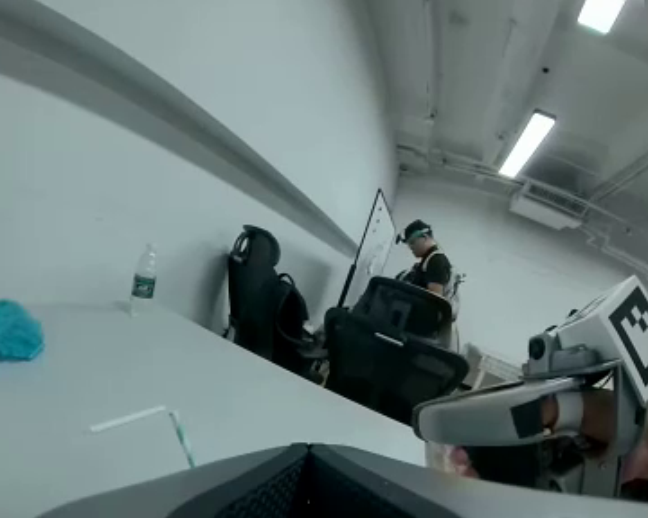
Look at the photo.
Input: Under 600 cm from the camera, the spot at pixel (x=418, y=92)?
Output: yes
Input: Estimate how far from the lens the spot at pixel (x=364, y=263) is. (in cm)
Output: approximately 215.3 cm
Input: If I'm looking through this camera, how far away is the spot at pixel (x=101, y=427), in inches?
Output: approximately 10.1 in
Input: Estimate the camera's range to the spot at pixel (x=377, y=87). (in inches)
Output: approximately 101.7 in
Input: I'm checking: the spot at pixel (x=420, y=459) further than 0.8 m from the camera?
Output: no
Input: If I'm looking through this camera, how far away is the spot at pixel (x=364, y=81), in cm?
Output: approximately 225.7 cm
